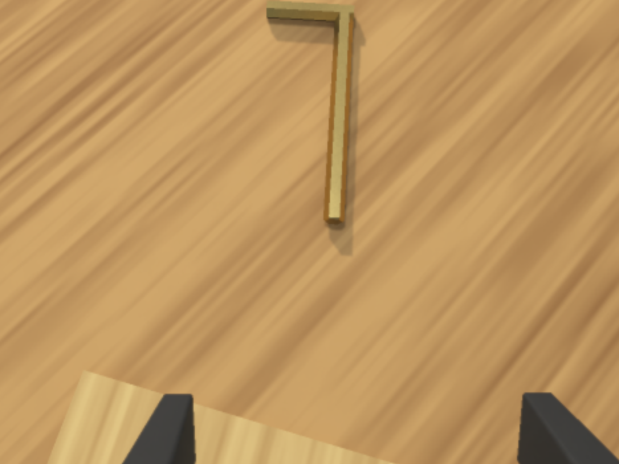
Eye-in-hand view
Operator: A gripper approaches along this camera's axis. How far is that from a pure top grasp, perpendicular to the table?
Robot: 19°.
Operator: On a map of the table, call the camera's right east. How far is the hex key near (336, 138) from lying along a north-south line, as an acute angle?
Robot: 1°.
